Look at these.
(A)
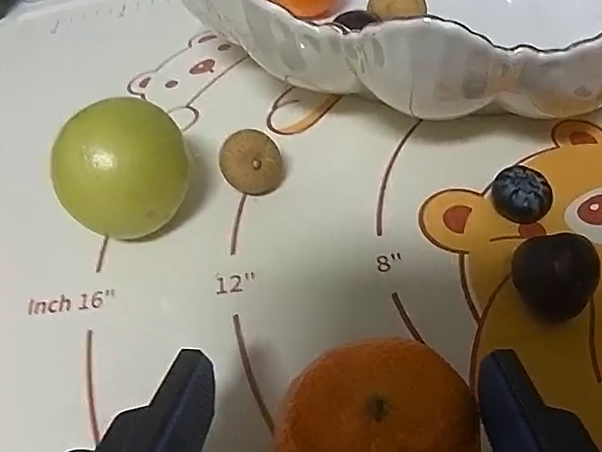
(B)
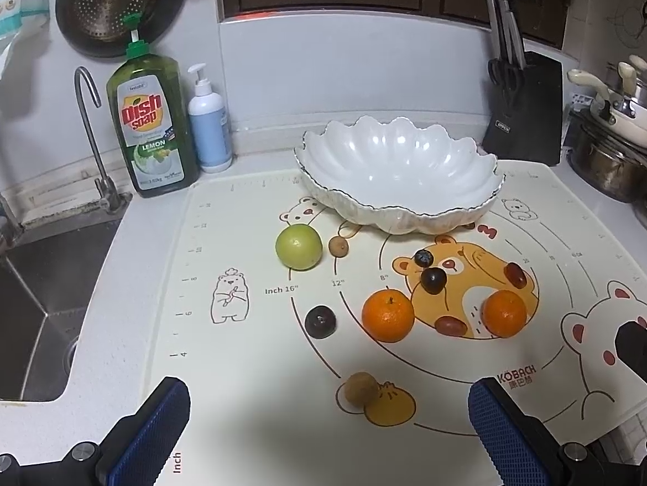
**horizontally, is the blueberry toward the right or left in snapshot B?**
Right.

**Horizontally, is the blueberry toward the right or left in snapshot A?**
Right.

